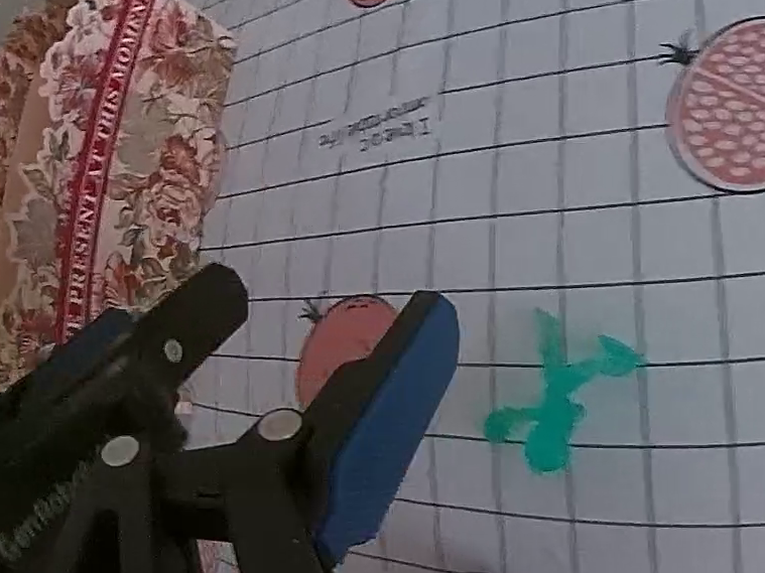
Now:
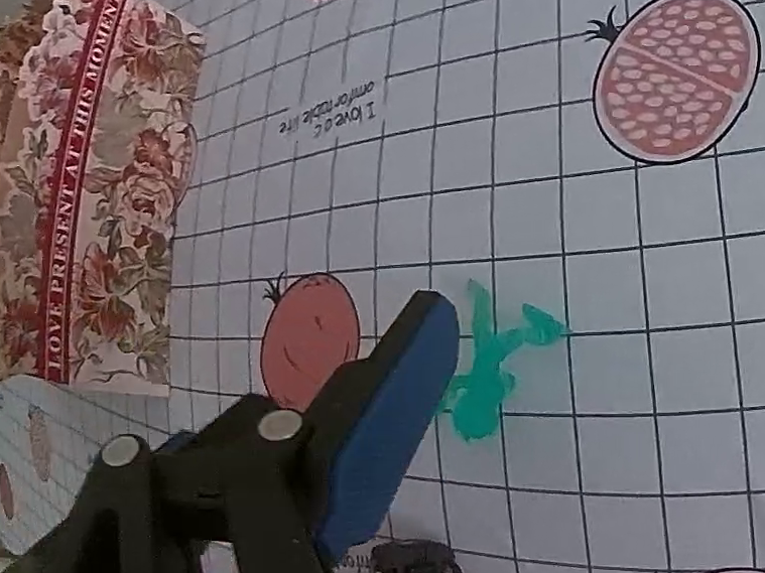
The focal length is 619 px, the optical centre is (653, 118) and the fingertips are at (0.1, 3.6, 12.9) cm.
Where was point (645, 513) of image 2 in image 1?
[716, 543]
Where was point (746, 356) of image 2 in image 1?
out of view
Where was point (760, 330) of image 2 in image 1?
out of view
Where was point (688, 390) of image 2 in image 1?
out of view
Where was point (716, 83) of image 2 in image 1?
out of view
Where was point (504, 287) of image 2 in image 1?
[575, 316]
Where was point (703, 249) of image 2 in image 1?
out of view
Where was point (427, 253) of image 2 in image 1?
[489, 278]
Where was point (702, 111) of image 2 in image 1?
out of view
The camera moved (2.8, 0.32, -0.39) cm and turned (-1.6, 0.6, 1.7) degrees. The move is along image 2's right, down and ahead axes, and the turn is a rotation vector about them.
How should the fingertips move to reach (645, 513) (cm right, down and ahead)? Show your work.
Same point in image 1: (716, 543)
Lens distortion: too large to triangulate
Depth ≈ 19.0 cm
Right of the camera ≈ -0.3 cm
Down from the camera ≈ 14.2 cm
Offset = (right, down, depth) - fingertips = (-0.3, 14.2, 19.0) - (0.1, 3.6, 12.9) = (-0.4, 10.6, 6.1) cm
If I closed now, would that point be between the fingertips? no
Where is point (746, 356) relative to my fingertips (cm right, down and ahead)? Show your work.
Same point in image 1: out of view, so can't triangulate
Depth ≈ 20.1 cm
Right of the camera ≈ 3.2 cm
Down from the camera ≈ 8.2 cm
Offset = (right, down, depth) - fingertips = (3.2, 8.2, 20.1) - (0.1, 3.6, 12.9) = (3.1, 4.6, 7.2) cm
If I closed now, would that point be between the fingertips? no
